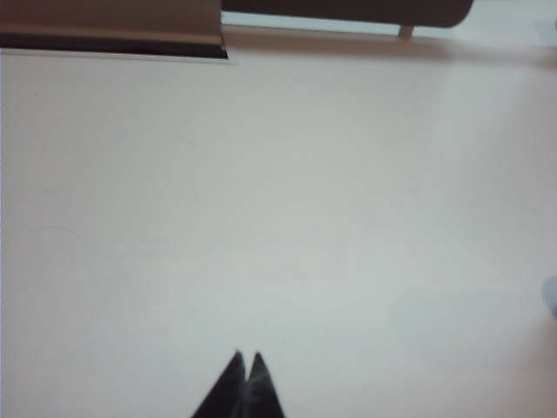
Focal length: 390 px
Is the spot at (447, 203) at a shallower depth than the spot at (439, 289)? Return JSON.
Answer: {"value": false}
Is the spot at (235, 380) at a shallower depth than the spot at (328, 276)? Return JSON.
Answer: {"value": true}
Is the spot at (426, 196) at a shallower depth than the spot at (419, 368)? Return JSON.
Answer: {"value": false}
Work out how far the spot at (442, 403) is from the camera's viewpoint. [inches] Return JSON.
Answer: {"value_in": 8.0}
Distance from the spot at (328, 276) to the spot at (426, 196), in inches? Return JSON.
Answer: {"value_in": 5.3}
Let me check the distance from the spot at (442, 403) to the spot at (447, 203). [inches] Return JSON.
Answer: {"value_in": 6.9}
